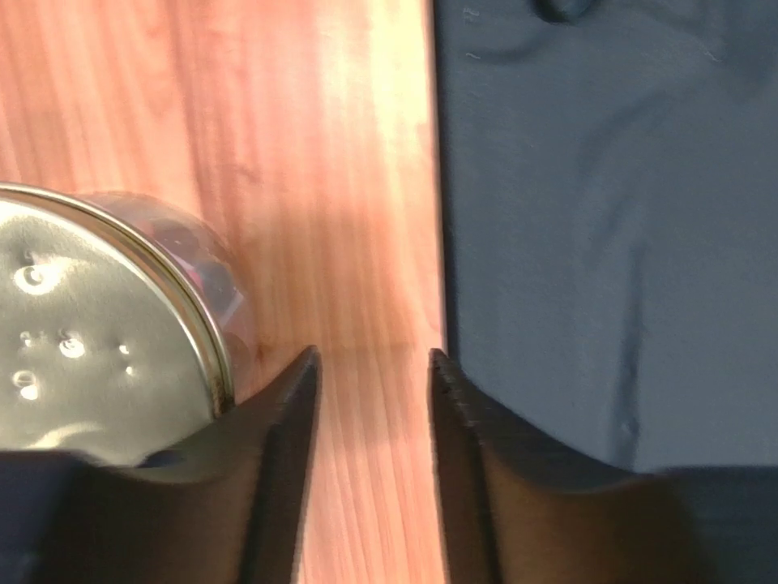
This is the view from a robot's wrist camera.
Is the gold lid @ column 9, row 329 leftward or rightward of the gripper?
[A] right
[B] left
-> [B] left
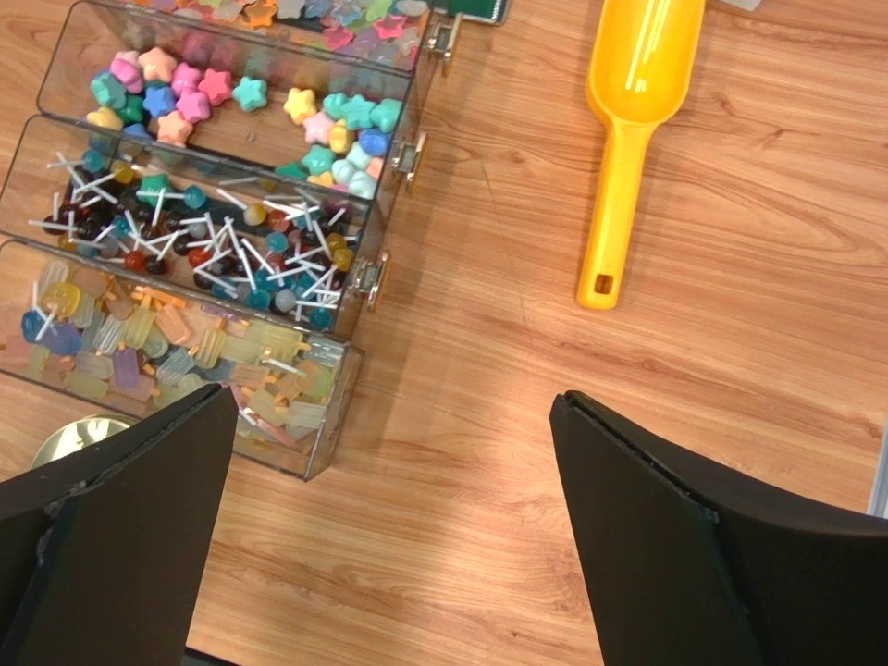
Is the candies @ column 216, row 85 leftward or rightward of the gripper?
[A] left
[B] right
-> [A] left
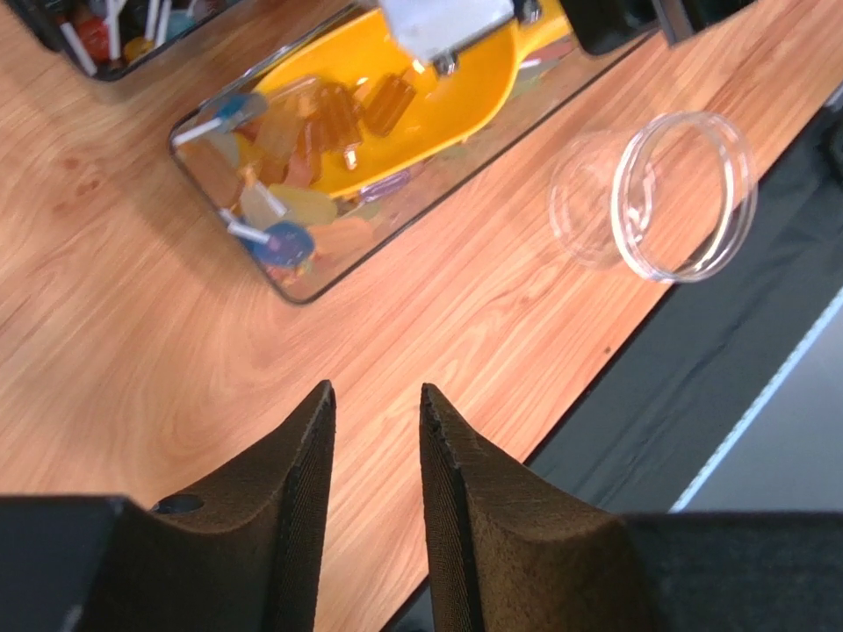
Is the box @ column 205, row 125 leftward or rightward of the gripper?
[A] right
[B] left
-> [B] left
